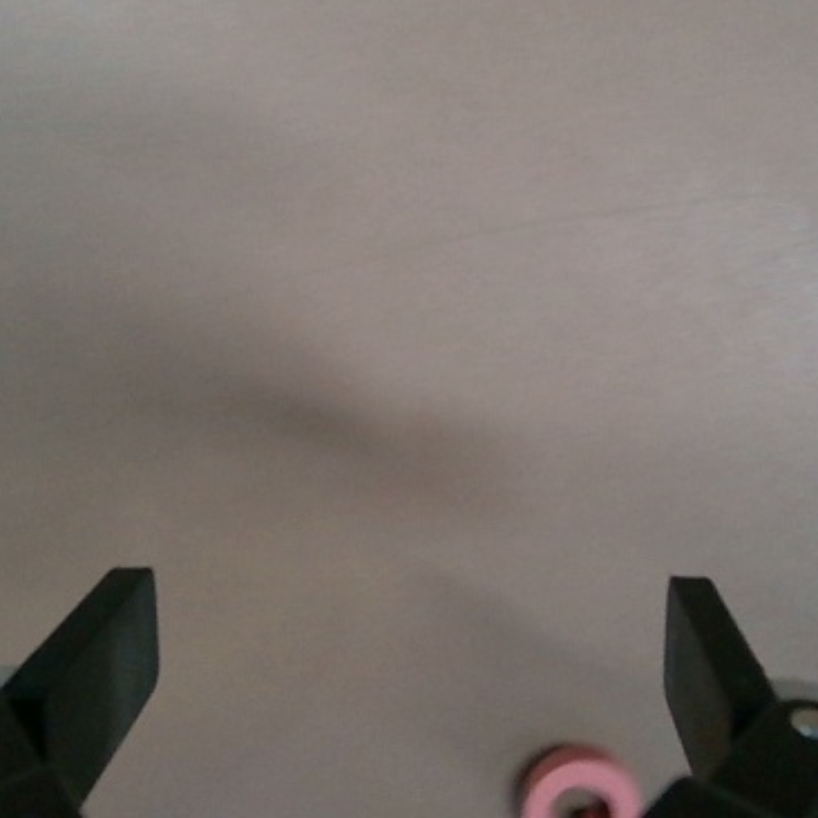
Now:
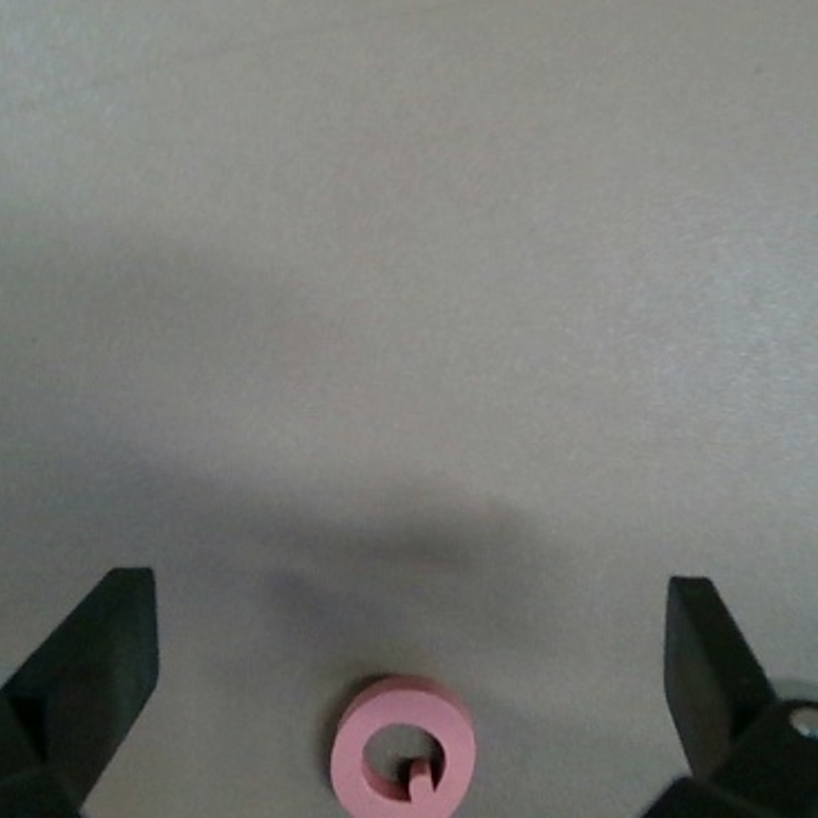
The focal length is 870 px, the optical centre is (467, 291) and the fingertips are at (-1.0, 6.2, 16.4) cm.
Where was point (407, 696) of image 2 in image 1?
[585, 767]
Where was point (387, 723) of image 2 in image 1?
[570, 785]
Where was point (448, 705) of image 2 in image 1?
[617, 777]
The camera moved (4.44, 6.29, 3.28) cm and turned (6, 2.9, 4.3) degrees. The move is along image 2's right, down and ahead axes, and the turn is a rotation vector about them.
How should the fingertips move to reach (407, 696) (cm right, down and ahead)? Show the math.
In image 1: (585, 767)
Lens distortion: small
Without the rotation = (585, 767) rotated by (-6, -2.9, -4.3) degrees = (588, 880)
Parallax in y = 880 - 696 = 184 px
Pixels from centre = 880 - 291 = 589 px
Depth = (focal length × move down - pixels from centre × move ahead) / parallax = (870 × 6.29 - 589 × 3.28) / 184 = (5472.3 - 1931.92) / 184 = 3540.38 / 184 = 19.2 cm
Right of the camera = (x - centre x) × depth / focal length = (407 - 467) × 19.2 / 870 = -1.3 cm
Down from the camera = (y - centre y) × depth / focal length = (696 - 291) × 19.2 / 870 = 8.9 cm
Offset = (right, down, depth) - fingertips = (-1.3, 8.9, 19.2) - (-1.0, 6.2, 16.4) = (-0.3, 2.7, 2.8) cm
Between the fingers? no
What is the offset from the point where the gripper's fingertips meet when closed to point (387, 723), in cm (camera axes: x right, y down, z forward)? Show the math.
In image 1: (570, 785)
Lens distortion: small
Without the rotation = (570, 785) rotated by (-6, -2.9, -4.3) degrees = (574, 902)
Parallax in x = 574 - 387 = 187 px
Pixels from centre = 574 - 467 = 107 px
Depth = (focal length × move right - pixels from centre × move ahead) / parallax = (870 × 4.44 - 107 × 3.28) / 187 = (3862.8 - 350.96) / 187 = 3511.84 / 187 = 18.8 cm
Right of the camera = (x - centre x) × depth / focal length = (387 - 467) × 18.8 / 870 = -1.7 cm
Down from the camera = (y - centre y) × depth / focal length = (723 - 291) × 18.8 / 870 = 9.3 cm
Offset = (right, down, depth) - fingertips = (-1.7, 9.3, 18.8) - (-1.0, 6.2, 16.4) = (-0.7, 3.1, 2.4) cm
Between the fingers? no
